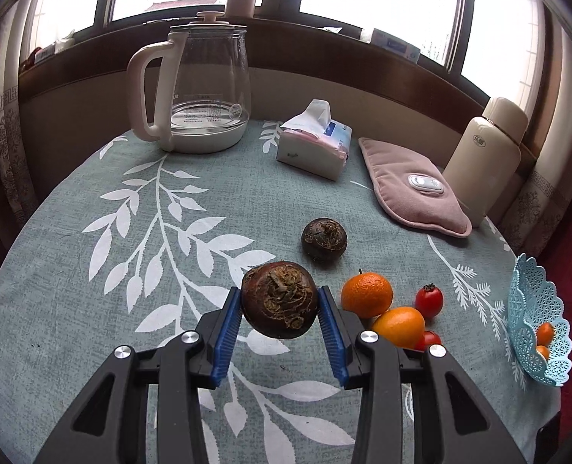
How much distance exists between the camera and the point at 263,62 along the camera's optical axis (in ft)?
1.28

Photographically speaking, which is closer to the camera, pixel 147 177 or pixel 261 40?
pixel 147 177

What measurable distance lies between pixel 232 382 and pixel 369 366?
95 mm

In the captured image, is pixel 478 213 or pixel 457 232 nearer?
pixel 457 232

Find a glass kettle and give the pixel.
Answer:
(202, 93)

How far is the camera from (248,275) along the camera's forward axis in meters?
0.12

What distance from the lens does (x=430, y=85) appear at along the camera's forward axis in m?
0.40

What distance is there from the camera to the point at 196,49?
0.21 metres

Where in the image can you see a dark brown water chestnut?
[280, 299]

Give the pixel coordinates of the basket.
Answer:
(536, 324)

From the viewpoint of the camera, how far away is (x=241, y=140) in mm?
353

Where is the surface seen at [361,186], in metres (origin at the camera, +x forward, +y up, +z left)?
(0.317, 0.064, -0.107)

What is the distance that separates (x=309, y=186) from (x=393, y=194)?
0.11 meters

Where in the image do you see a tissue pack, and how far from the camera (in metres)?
[314, 142], 0.286 metres

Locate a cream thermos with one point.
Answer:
(483, 153)

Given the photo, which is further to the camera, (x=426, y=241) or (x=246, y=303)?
(x=426, y=241)

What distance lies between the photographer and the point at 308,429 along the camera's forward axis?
0.11 metres

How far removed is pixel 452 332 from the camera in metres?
0.17

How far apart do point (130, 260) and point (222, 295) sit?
0.08m

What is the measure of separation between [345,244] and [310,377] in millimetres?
119

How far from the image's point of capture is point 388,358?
6.5cm

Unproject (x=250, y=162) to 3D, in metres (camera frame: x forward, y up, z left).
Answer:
(0.300, 0.093, 0.047)
